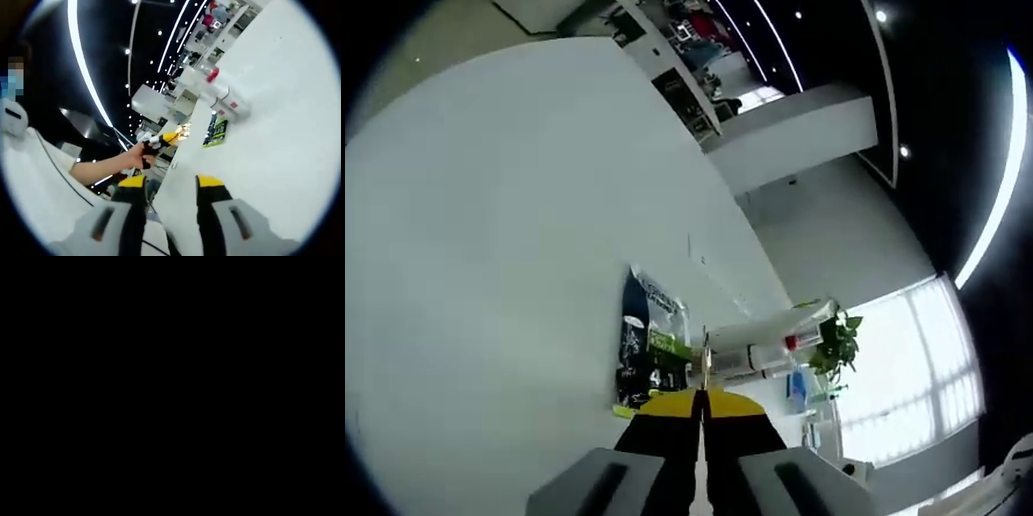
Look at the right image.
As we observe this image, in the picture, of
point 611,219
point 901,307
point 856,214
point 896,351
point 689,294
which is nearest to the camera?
point 611,219

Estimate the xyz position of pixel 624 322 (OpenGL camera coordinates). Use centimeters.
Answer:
(-6.1, -6.0, -22.0)

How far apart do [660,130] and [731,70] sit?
627.4cm

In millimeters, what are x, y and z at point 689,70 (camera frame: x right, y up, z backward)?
(-18, 2413, -2469)

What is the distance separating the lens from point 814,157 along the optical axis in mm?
2395

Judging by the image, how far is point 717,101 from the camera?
3.592 metres

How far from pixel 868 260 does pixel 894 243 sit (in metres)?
0.459

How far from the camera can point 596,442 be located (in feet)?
0.448

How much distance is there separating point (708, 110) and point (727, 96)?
4.044 m

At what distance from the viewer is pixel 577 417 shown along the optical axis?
13.7cm

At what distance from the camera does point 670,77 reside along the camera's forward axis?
2.600m

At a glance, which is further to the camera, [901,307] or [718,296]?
[901,307]

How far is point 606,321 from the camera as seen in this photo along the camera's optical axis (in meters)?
0.206

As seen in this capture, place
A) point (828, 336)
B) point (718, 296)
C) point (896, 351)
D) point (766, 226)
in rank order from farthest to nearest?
point (766, 226) > point (896, 351) > point (828, 336) > point (718, 296)

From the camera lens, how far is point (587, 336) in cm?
18.0

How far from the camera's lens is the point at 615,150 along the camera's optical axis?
1.058 feet

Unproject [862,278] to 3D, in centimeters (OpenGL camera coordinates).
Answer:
(189.3, -18.6, -219.2)

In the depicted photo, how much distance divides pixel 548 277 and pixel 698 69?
339.0cm

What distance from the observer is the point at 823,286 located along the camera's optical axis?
2.407m

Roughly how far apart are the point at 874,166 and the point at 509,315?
388.4 cm

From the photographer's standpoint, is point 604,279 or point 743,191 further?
point 743,191

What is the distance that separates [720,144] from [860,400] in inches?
116.78

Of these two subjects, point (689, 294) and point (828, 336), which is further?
point (828, 336)
